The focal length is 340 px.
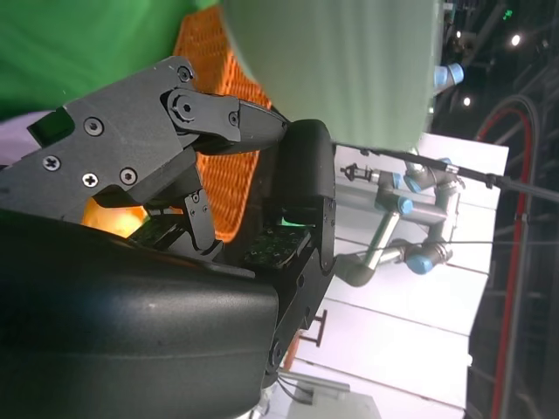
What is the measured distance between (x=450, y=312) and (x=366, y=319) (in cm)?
46.0

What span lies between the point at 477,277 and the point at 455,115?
13.760 feet

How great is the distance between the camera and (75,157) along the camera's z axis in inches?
3.15

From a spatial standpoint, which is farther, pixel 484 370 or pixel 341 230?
pixel 484 370

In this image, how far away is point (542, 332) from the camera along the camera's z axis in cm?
308.4

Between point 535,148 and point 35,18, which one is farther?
point 535,148

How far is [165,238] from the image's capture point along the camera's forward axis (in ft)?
0.54

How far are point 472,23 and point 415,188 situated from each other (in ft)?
15.01

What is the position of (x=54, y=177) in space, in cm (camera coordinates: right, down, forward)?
(-5.3, -0.7, 7.8)

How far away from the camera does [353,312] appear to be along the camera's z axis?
75.79 inches

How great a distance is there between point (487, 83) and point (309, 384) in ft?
17.80

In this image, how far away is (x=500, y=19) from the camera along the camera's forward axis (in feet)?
15.67

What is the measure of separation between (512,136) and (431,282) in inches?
150.88

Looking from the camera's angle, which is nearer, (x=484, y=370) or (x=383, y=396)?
(x=383, y=396)

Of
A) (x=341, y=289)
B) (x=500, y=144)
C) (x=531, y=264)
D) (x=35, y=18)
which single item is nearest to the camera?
(x=35, y=18)

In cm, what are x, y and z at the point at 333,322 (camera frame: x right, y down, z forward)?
(27.7, 63.9, 190.1)

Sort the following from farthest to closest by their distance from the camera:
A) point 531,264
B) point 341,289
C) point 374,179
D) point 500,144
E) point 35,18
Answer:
point 500,144 > point 531,264 > point 341,289 > point 374,179 > point 35,18

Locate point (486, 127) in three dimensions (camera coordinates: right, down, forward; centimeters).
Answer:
(308.4, -123.5, 513.1)

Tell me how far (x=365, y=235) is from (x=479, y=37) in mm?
4629

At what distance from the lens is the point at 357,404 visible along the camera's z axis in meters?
1.29

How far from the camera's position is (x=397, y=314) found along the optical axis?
74.86 inches

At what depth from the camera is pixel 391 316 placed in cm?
190.3

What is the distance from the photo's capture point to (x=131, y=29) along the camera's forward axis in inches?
12.61
